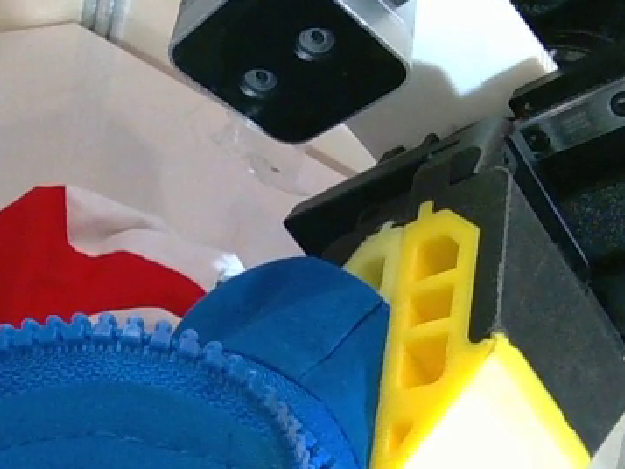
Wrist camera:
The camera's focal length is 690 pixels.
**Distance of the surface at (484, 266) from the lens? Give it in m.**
0.132

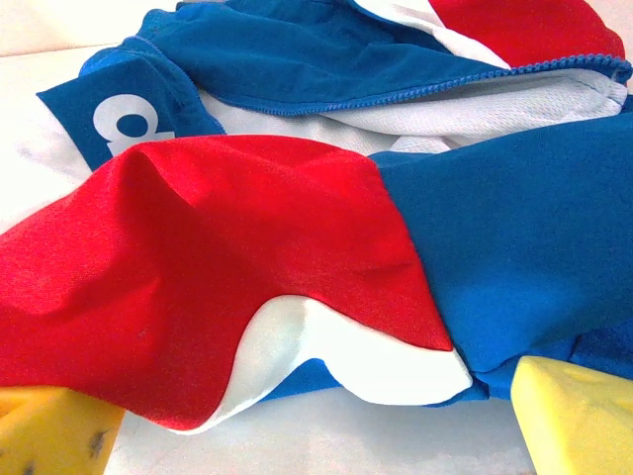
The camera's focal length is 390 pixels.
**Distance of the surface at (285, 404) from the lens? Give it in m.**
0.158

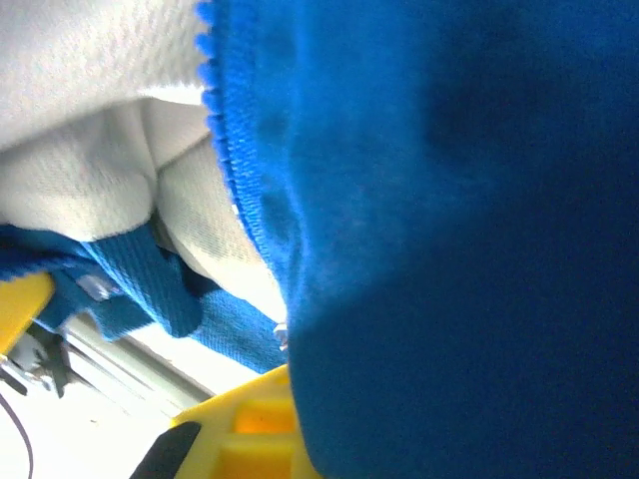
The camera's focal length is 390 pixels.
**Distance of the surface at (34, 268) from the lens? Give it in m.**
0.112

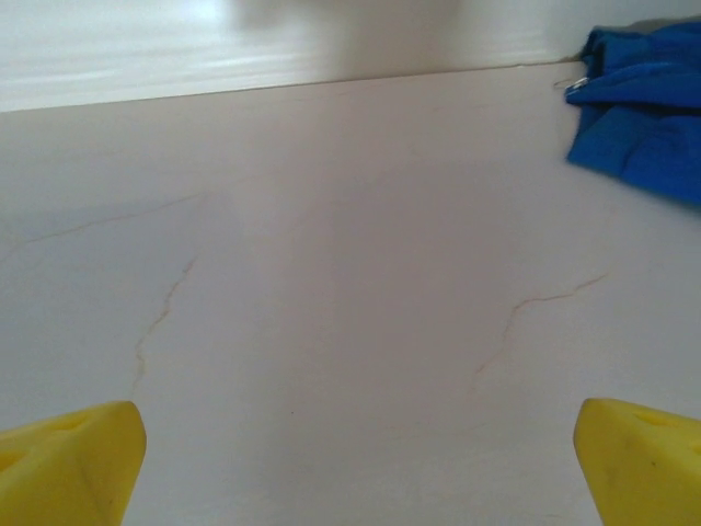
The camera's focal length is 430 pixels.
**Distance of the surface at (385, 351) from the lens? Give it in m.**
0.242

